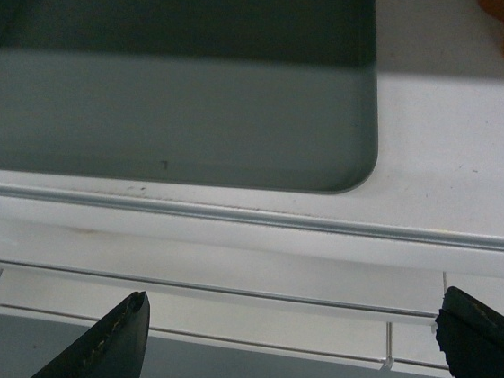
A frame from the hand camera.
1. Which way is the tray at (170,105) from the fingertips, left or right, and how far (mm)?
left: 82 millimetres
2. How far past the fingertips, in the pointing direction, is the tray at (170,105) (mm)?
214 millimetres
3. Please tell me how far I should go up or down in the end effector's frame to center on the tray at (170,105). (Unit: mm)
up: 5 millimetres
